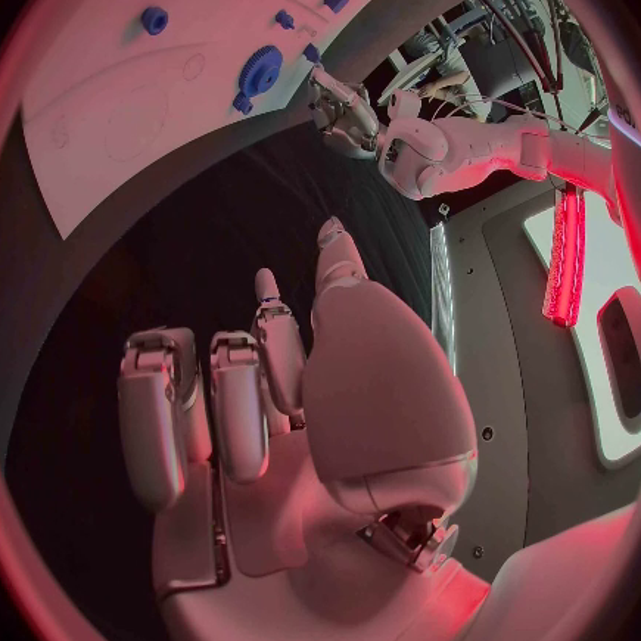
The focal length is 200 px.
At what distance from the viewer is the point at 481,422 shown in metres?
1.069

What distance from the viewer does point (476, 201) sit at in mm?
2155

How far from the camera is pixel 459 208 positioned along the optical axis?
2419 mm

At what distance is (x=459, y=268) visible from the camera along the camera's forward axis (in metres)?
1.937

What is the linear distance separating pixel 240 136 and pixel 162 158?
0.171 m

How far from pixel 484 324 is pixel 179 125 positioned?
201.7 centimetres

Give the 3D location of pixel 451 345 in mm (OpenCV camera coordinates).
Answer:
(1192, 190, 1570)

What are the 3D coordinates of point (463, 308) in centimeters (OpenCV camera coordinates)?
(139.5, -8.2, 164.0)

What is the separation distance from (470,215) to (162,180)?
3212 millimetres

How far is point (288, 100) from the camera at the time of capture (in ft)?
0.936

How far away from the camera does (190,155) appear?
19.9 centimetres

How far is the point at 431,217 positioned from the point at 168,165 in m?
3.309

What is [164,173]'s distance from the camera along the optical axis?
175 millimetres

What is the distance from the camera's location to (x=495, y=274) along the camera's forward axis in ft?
4.833

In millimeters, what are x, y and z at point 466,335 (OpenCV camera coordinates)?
(1299, 115, 1486)

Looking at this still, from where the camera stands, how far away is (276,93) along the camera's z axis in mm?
236
